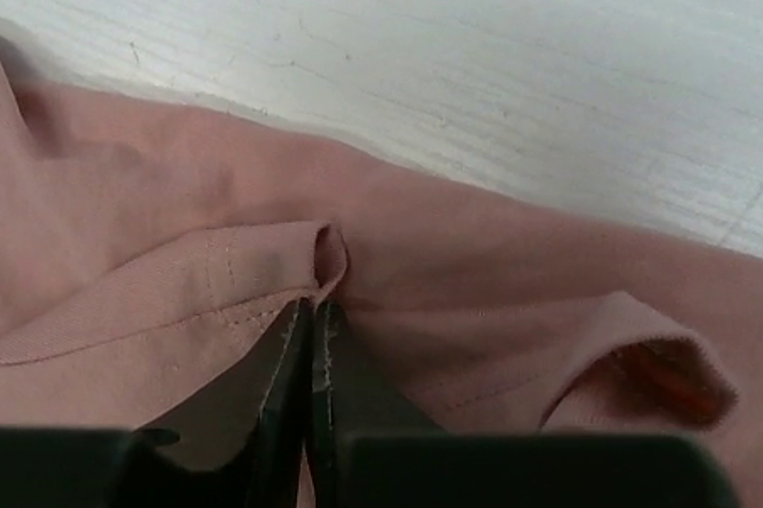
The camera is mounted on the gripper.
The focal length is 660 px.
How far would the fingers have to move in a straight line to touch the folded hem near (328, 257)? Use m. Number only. 0.014
